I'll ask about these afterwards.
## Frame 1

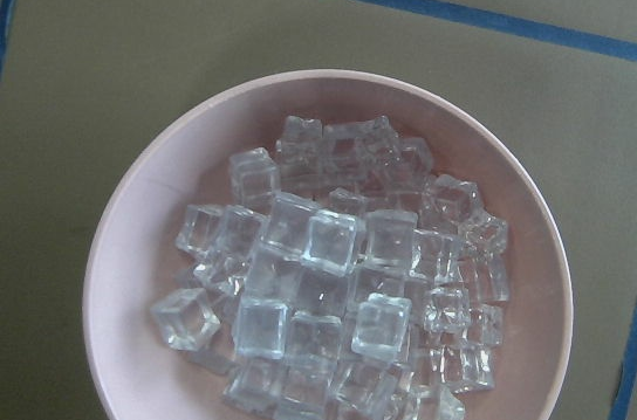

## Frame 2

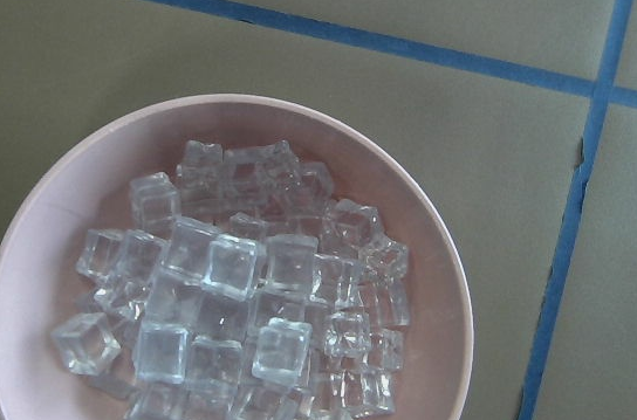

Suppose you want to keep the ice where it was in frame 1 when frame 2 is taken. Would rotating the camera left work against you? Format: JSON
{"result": "no"}

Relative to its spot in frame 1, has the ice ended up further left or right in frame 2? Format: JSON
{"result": "left"}

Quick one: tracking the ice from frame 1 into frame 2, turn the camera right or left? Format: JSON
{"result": "left"}

